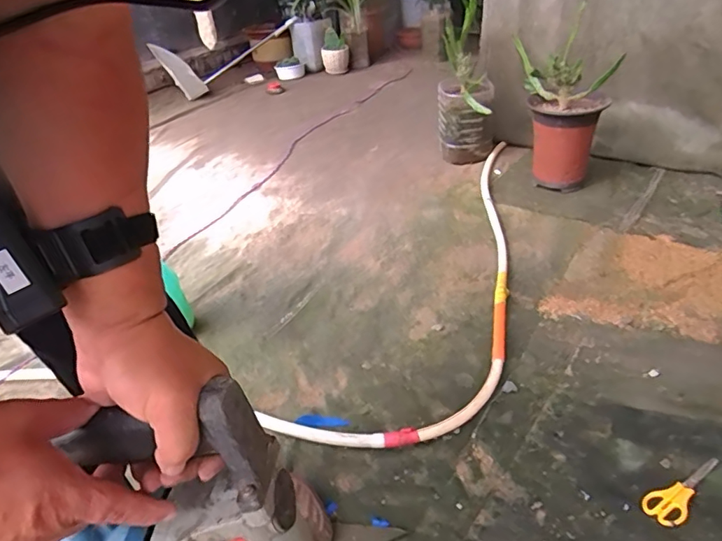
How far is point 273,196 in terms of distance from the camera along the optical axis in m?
1.515

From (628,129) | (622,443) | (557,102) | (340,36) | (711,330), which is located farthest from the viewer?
(340,36)

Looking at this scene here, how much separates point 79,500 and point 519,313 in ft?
2.772

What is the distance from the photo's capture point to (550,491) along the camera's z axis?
0.708m

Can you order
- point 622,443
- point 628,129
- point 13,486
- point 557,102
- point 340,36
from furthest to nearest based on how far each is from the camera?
point 340,36 → point 628,129 → point 557,102 → point 622,443 → point 13,486

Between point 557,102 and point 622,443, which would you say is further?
point 557,102

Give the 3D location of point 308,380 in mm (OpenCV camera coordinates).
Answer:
(-106, 221, 993)

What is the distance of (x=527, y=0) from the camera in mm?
1390

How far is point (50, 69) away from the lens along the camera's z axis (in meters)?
0.291

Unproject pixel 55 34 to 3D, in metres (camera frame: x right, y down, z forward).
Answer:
(-0.179, -0.139, 0.285)

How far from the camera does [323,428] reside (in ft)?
2.843

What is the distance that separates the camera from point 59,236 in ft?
1.022

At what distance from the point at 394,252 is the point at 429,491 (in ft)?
1.972

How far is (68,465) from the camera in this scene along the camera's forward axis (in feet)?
1.025

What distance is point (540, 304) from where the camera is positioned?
989 millimetres

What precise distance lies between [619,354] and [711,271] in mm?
268

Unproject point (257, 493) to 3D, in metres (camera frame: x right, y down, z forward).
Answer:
(-0.073, 0.158, 0.353)

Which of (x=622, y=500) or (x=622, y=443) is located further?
(x=622, y=443)

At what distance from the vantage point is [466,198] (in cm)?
128.3

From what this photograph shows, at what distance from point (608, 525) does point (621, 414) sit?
7.20 inches

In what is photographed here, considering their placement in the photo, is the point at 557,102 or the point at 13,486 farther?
the point at 557,102

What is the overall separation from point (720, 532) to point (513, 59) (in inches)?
49.13

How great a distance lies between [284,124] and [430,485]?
5.140 ft
